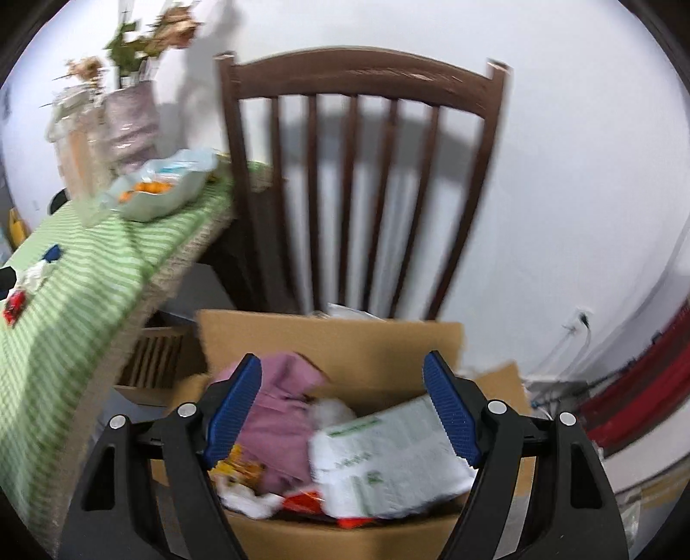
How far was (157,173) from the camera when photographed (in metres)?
0.342

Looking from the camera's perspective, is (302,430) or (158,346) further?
(158,346)

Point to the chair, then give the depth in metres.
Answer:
(347,172), 0.347 metres

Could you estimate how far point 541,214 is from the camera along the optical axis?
0.422m

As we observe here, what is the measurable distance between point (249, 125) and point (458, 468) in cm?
61.8

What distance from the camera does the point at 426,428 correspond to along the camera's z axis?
239mm

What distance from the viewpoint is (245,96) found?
28.6 centimetres

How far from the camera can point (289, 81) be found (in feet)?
0.893

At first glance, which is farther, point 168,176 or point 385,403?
point 168,176

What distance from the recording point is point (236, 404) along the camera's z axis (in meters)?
0.081

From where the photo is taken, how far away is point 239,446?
0.218 metres

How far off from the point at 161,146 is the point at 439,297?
0.626m

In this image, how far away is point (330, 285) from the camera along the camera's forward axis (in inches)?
18.96

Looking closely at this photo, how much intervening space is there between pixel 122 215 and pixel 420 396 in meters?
0.469

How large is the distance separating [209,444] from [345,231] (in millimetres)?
369

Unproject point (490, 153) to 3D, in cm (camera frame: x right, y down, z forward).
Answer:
(18.7, -16.8, 27.0)

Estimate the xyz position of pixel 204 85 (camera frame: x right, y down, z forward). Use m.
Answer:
(-0.286, -0.412, 0.374)

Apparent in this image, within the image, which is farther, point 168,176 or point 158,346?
point 158,346
